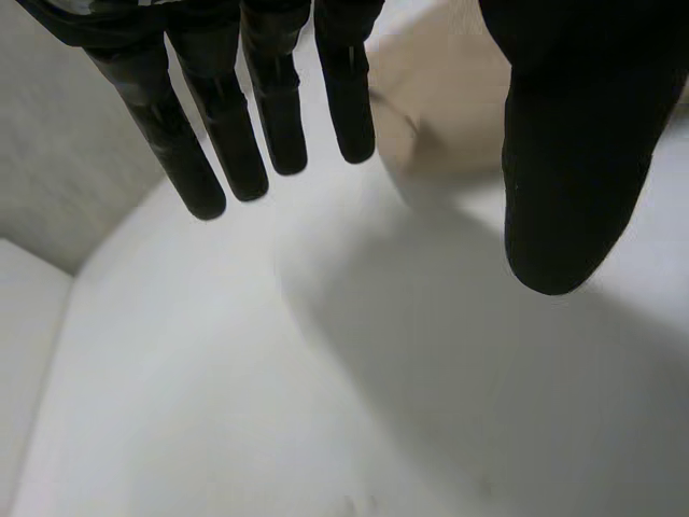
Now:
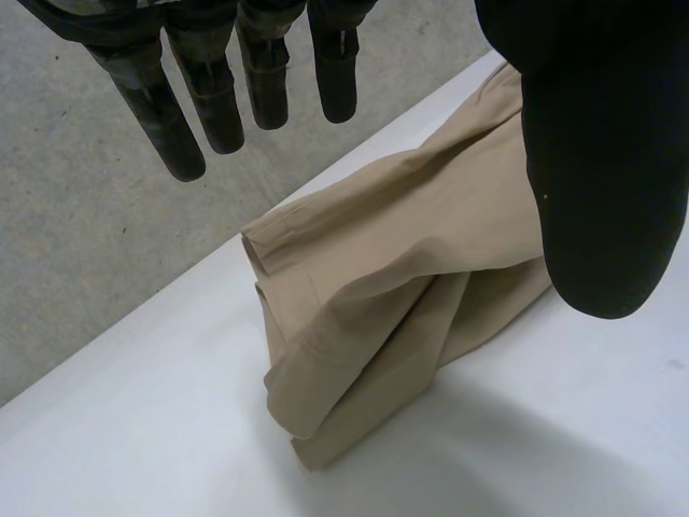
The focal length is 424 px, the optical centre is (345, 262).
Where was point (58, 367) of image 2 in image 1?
[154, 194]
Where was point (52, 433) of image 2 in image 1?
[167, 247]
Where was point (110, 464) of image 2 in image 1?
[227, 268]
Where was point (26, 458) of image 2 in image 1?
[152, 267]
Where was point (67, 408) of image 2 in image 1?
[174, 227]
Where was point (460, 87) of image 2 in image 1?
out of view
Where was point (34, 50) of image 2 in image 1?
out of view
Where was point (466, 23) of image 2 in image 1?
out of view
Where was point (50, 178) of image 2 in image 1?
out of view
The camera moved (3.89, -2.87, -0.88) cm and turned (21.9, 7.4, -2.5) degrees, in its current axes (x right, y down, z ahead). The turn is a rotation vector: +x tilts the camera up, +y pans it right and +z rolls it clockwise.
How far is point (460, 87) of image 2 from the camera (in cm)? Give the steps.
Same point in image 1: out of view, so can't triangulate
Estimated depth ≈ 76.7 cm
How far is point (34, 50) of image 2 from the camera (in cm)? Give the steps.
Same point in image 1: out of view, so can't triangulate
Estimated depth ≈ 52.1 cm
